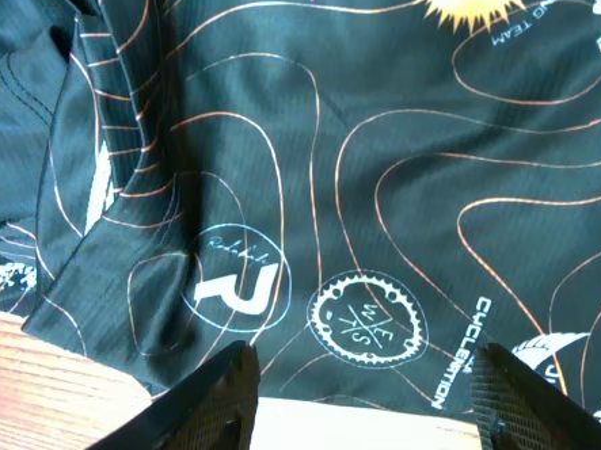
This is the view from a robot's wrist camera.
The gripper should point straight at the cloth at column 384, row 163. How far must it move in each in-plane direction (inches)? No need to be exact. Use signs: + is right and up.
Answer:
0, 1
